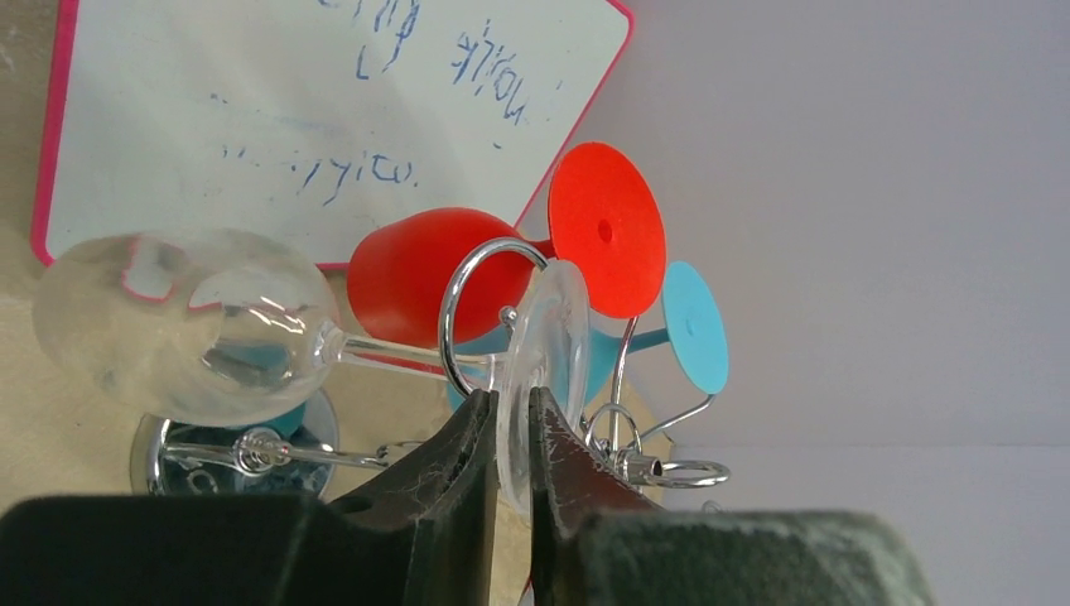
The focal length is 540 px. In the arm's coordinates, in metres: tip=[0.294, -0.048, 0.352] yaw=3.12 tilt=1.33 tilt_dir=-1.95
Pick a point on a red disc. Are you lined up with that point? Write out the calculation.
Red disc: at (607, 230)
Spot straight below the gripper: (82, 441)
Offset right in the image ≈ 0.065 m
Offset up in the image ≈ 0.077 m
Image right, in the arm's axes = (cos(yaw), sin(yaw)) = (cos(3.12), sin(3.12)) = (-1.000, 0.022)
Image up, in the arm's axes = (-sin(yaw), cos(yaw)) = (-0.022, -1.000)
Move = offset right × image right + offset up × image up = 0.065 × (-1.000, 0.022) + 0.077 × (-0.022, -1.000) = (-0.067, -0.076) m
Target = tip + move = (0.294, -0.048) + (-0.067, -0.076) = (0.227, -0.124) m
Length of the move = √((-0.067)² + (-0.076)²) = 0.101 m
Lined up (within 0.02 m)? 0.101 ≥ 0.02, so no
